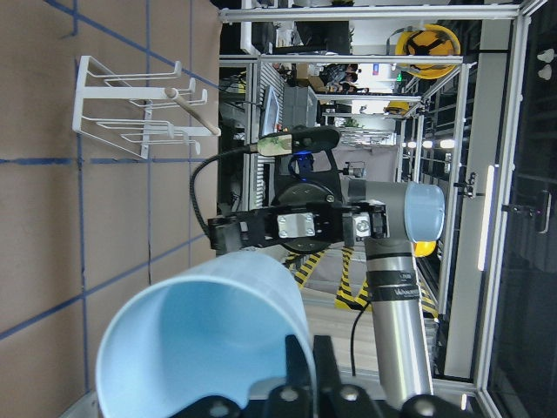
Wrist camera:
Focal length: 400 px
Question: Which is at a greater distance from the camera, the spot at pixel (10,64) or the spot at pixel (114,360)?
Answer: spot at pixel (10,64)

Question: Which is at a greater distance from the camera, the spot at pixel (161,90) or the spot at pixel (288,221)?
Answer: spot at pixel (161,90)

Question: Which is at a greater distance from the camera, the spot at pixel (187,32) or the spot at pixel (321,233)?
Answer: spot at pixel (187,32)

